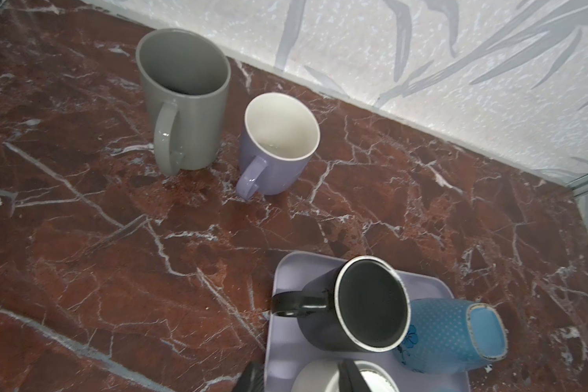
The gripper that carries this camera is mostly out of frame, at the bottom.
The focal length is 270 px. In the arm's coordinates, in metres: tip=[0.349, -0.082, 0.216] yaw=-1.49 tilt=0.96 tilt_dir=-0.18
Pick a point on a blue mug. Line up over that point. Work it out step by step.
Blue mug: pixel (456, 339)
Going straight down, the gripper lands at: (228, 367)
Error right in the image ≈ 0.206 m
Error up in the image ≈ 0.022 m
Image right, in the arm's axes = (cos(yaw), sin(yaw)) = (cos(-1.49), sin(-1.49)) = (0.081, -0.997)
Image up, in the arm's axes = (-sin(yaw), cos(yaw)) = (0.997, 0.081)
Move = error right · image right + error up · image up = 0.206 · (0.081, -0.997) + 0.022 · (0.997, 0.081) = (0.039, -0.204) m
Target = tip + move = (0.349, -0.082) + (0.039, -0.204) = (0.388, -0.286) m
Distance to move = √(0.039² + (-0.204)²) = 0.208 m
Already lined up (within 0.02 m)? 0.208 ≥ 0.02, so no
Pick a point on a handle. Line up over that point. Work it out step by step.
Handle: pixel (161, 140)
Going straight down, the gripper lands at: (228, 367)
Error right in the image ≈ -0.088 m
Error up in the image ≈ 0.170 m
Image right, in the arm's axes = (cos(yaw), sin(yaw)) = (cos(-1.49), sin(-1.49)) = (0.081, -0.997)
Image up, in the arm's axes = (-sin(yaw), cos(yaw)) = (0.997, 0.081)
Move = error right · image right + error up · image up = -0.088 · (0.081, -0.997) + 0.170 · (0.997, 0.081) = (0.162, 0.102) m
Target = tip + move = (0.349, -0.082) + (0.162, 0.102) = (0.511, 0.020) m
Distance to move = √(0.162² + 0.102²) = 0.191 m
Already lined up (within 0.02 m)? 0.191 ≥ 0.02, so no
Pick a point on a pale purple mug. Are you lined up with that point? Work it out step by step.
Pale purple mug: pixel (280, 139)
Going straight down, the gripper lands at: (228, 367)
Error right in the image ≈ 0.035 m
Error up in the image ≈ 0.256 m
Image right, in the arm's axes = (cos(yaw), sin(yaw)) = (cos(-1.49), sin(-1.49)) = (0.081, -0.997)
Image up, in the arm's axes = (-sin(yaw), cos(yaw)) = (0.997, 0.081)
Move = error right · image right + error up · image up = 0.035 · (0.081, -0.997) + 0.256 · (0.997, 0.081) = (0.258, -0.014) m
Target = tip + move = (0.349, -0.082) + (0.258, -0.014) = (0.607, -0.096) m
Distance to move = √(0.258² + (-0.014)²) = 0.258 m
Lined up (within 0.02 m)? 0.258 ≥ 0.02, so no
